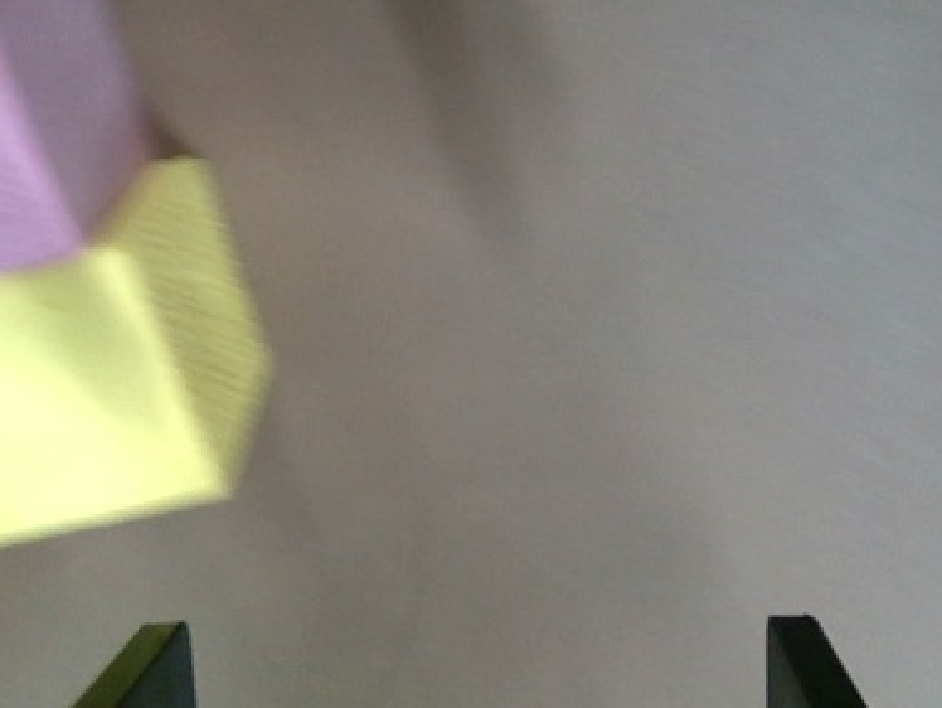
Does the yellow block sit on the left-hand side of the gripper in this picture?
Yes.
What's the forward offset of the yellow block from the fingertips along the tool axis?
41mm.
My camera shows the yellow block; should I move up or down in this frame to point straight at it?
Up.
